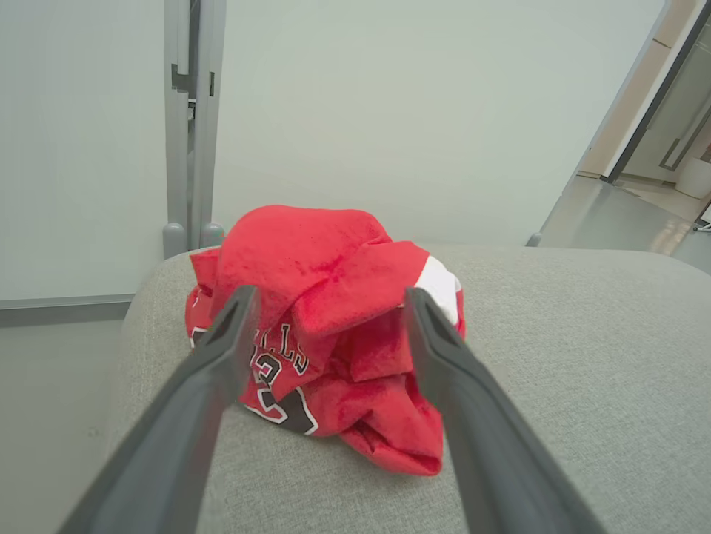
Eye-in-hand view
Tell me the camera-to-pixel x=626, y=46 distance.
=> Approximately 31.6 inches
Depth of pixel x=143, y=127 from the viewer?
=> Approximately 20.3 inches
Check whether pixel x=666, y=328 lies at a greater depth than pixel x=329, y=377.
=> Yes
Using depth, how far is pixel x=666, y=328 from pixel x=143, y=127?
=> Approximately 29.3 inches
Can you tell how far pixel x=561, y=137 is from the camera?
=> Approximately 34.7 inches
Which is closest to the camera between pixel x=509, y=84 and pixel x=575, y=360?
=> Pixel x=575, y=360
